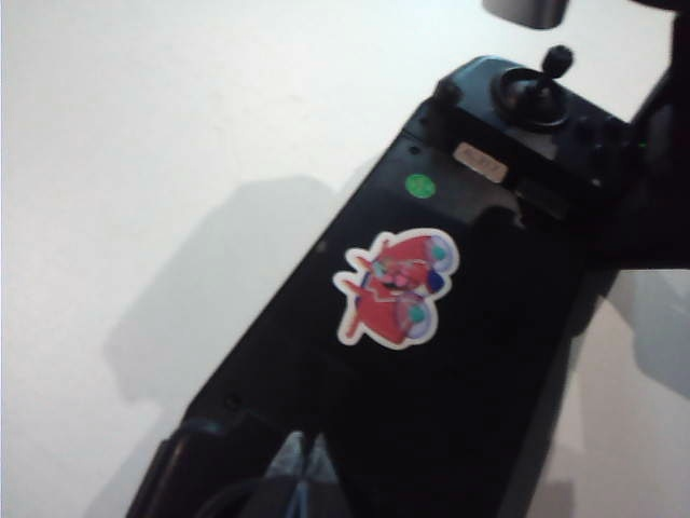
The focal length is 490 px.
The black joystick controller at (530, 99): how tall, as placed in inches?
About 2.4 inches
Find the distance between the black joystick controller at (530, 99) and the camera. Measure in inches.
About 7.0 inches
